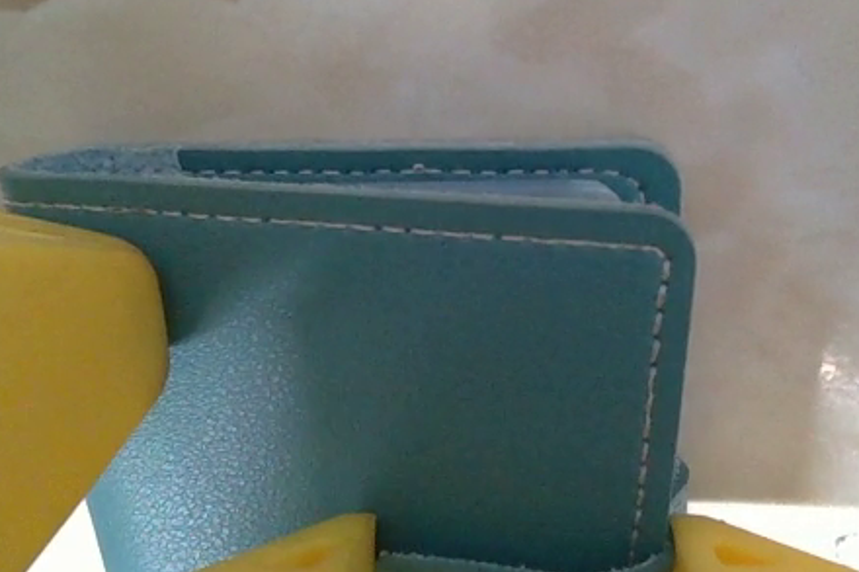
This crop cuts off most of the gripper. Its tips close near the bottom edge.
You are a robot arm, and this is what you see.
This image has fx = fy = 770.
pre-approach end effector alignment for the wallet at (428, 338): 1 cm left; 3 cm up
